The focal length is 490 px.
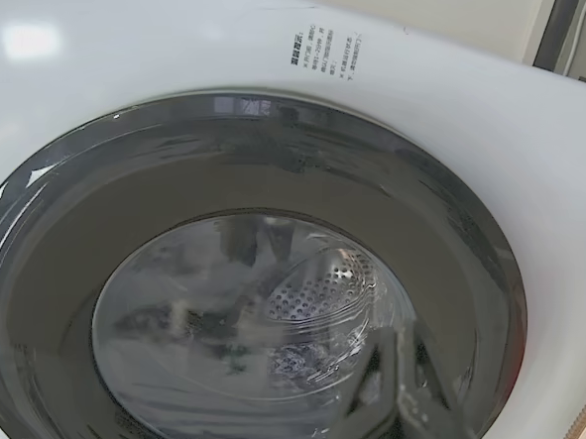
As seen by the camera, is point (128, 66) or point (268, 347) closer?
point (128, 66)

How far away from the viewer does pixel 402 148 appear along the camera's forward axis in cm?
33.9

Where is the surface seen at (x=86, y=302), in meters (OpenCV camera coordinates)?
(-0.170, 0.071, 0.437)

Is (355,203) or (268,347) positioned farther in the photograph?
(268,347)

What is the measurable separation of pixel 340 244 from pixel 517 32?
1.353ft

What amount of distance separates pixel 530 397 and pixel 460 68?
0.367m

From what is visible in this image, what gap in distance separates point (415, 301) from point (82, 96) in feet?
0.994

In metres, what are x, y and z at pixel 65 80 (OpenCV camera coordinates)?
(-0.158, -0.097, 0.381)

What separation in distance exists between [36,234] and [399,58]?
300 millimetres

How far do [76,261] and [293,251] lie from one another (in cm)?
17.0

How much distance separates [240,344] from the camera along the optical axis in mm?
496

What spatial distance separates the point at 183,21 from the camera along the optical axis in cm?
36.2

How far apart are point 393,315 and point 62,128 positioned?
0.306 metres

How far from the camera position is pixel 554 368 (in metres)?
0.468

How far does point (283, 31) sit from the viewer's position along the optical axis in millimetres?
357

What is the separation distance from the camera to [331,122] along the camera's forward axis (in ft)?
1.102

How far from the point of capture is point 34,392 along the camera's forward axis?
0.456 meters

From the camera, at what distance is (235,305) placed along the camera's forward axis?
1.545 ft

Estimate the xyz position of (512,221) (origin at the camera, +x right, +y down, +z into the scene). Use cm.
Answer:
(19.2, 0.1, 40.0)

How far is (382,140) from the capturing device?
339mm
